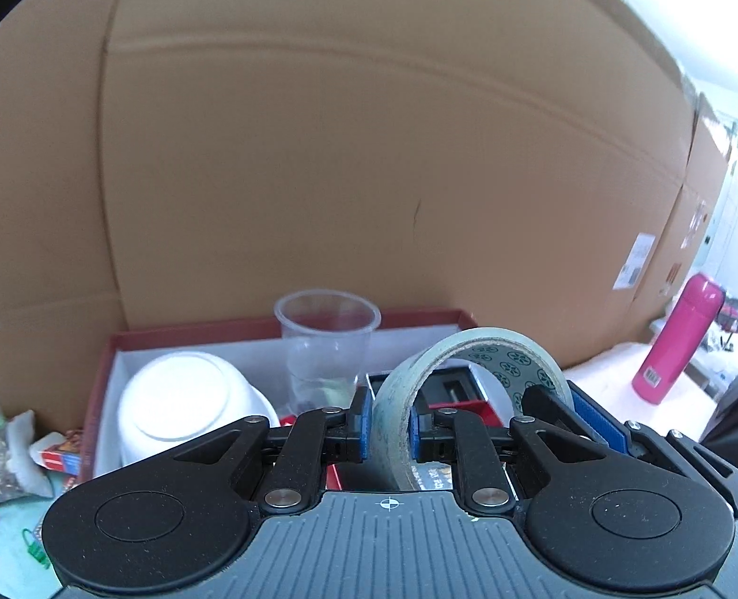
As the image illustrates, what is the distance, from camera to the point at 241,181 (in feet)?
0.64

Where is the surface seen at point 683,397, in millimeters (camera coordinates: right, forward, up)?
(517, 390, -158)

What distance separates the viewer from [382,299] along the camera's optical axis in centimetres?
28.2

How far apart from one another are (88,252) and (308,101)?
0.17 m

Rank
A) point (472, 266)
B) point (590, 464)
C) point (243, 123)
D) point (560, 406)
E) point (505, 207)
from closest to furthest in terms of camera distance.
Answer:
point (590, 464), point (560, 406), point (243, 123), point (505, 207), point (472, 266)

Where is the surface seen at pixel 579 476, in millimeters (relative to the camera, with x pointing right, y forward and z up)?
(44, 57, -37)

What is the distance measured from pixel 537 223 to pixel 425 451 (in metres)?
0.27

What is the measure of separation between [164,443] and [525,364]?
0.604 ft

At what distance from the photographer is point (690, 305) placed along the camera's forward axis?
317 mm

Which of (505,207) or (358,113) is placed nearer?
(358,113)

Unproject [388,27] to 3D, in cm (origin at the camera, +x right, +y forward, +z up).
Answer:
(0.9, 16.8, 16.7)

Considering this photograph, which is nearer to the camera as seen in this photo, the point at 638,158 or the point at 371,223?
the point at 371,223

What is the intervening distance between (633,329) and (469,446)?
68.0 cm

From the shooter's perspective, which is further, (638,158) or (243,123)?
(638,158)

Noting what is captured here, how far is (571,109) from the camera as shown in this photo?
240mm

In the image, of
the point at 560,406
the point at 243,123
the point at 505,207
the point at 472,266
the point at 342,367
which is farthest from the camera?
the point at 472,266

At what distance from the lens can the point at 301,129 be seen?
190 millimetres

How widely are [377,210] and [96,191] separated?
0.623 ft

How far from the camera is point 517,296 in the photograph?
343 mm

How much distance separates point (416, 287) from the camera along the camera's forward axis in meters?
0.29

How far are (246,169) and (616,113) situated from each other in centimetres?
34.9

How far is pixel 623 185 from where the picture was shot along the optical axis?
1.034 feet

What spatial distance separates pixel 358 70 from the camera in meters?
0.18
